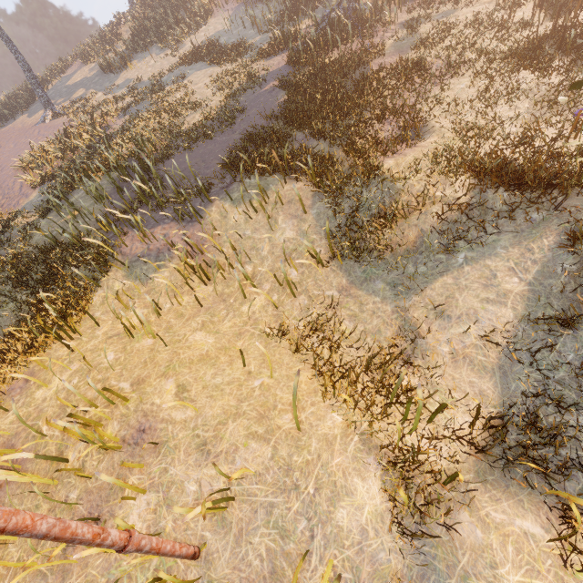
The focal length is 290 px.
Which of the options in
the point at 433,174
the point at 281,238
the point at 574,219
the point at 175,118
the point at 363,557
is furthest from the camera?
the point at 175,118

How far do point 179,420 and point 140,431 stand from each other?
2.35ft

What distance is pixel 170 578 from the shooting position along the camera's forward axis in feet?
11.4

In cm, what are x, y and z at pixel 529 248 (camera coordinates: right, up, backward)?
(470, 85, -575)

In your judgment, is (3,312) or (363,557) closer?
(363,557)

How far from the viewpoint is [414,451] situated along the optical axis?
418 centimetres

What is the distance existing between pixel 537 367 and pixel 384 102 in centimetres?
898

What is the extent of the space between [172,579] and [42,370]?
616 centimetres

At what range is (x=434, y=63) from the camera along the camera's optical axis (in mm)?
10617

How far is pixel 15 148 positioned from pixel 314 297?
28.2 metres

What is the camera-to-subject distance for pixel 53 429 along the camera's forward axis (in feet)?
19.7

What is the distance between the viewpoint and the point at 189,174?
37.0 ft

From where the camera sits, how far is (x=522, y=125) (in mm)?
8039

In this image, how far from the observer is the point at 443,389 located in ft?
17.3

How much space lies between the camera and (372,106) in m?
10.4

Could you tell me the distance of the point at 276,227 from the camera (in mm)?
8570

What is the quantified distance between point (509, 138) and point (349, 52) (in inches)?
365

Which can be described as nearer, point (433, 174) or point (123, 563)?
point (123, 563)

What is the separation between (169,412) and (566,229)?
8139 millimetres

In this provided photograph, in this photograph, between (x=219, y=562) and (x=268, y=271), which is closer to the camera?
(x=219, y=562)

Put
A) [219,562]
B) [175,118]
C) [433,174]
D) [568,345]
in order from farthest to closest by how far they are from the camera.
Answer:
[175,118] > [433,174] > [568,345] > [219,562]

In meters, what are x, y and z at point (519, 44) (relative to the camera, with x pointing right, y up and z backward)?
(7.52, 8.15, -9.60)

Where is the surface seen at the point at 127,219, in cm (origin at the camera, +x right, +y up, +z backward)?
(-547, 238, -970)
